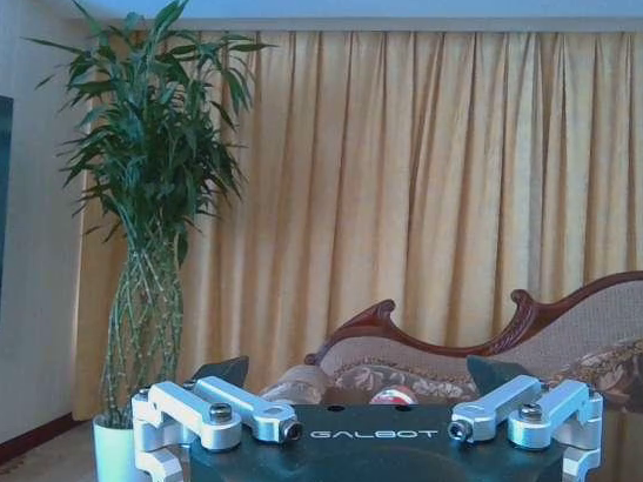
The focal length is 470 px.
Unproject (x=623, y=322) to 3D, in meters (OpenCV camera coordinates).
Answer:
(1.198, 0.324, 1.777)

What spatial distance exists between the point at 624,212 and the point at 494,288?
801mm

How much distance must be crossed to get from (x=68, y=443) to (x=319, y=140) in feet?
7.003

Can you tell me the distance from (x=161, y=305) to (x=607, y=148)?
238.2cm

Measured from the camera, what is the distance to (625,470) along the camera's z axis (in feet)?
1.715

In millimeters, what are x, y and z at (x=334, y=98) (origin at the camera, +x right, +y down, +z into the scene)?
(74, -801, 2628)

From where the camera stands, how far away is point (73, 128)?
2.624 meters

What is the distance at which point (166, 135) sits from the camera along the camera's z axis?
1.936 meters

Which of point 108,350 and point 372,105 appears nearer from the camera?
point 108,350

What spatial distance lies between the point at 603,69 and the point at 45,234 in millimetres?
3110

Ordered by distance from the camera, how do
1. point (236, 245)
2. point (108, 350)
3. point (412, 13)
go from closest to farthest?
point (108, 350)
point (412, 13)
point (236, 245)

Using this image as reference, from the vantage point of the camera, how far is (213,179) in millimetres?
2225

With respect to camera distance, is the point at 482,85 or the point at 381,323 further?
the point at 482,85

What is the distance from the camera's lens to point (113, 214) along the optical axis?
2.698 meters

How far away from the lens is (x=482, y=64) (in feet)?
8.306

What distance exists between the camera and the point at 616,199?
240.8 cm

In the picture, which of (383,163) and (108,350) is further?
(383,163)

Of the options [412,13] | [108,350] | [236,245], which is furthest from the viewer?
[236,245]

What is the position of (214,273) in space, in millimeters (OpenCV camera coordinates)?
(-605, 185, 2642)

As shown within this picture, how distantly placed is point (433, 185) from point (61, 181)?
2009 millimetres

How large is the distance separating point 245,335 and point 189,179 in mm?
1028

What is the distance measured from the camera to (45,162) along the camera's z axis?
2.467 m

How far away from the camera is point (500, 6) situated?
2.210 metres
